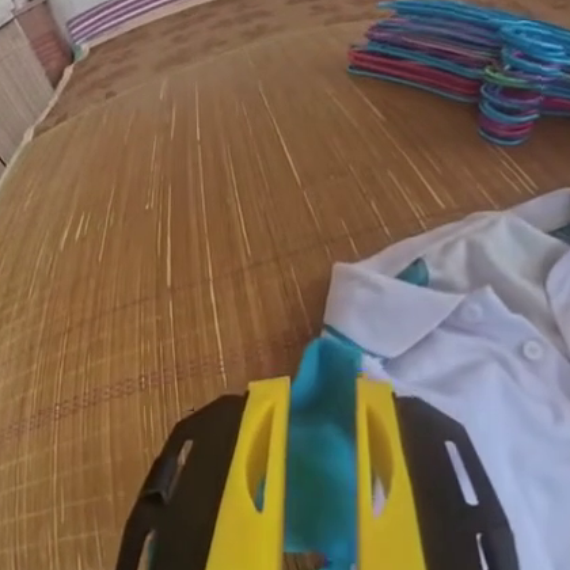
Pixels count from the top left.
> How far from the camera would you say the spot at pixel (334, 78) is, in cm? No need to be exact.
That's 64 centimetres.
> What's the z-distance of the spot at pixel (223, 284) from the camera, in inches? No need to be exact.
It's 15 inches away.
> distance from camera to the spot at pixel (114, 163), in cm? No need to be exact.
Around 62 centimetres.
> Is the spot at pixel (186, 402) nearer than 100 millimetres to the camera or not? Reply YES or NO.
NO.
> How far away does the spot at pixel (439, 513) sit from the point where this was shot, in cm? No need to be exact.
The spot at pixel (439, 513) sits about 6 centimetres away.
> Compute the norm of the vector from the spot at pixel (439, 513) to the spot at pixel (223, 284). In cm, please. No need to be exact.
approx 33 centimetres
